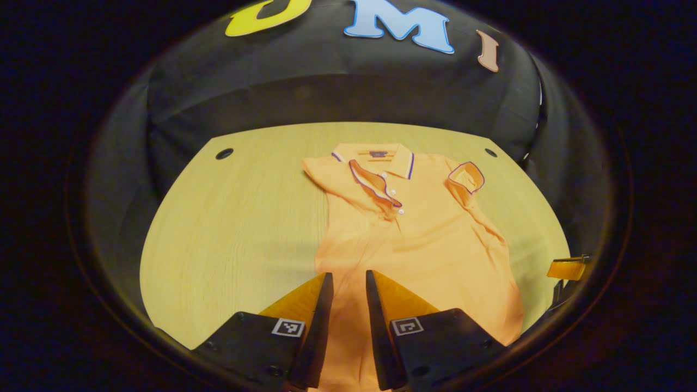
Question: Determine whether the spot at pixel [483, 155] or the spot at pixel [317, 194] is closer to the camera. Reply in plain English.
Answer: That would be the spot at pixel [317, 194].

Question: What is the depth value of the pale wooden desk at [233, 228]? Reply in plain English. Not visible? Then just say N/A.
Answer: That's 22.7 centimeters.

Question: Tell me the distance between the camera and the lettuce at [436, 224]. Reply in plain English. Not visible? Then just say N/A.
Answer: N/A

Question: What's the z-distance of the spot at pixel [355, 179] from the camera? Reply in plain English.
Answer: Somewhere near 30.5 centimeters.

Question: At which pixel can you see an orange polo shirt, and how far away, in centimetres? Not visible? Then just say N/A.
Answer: [414, 239], 22.3 centimeters

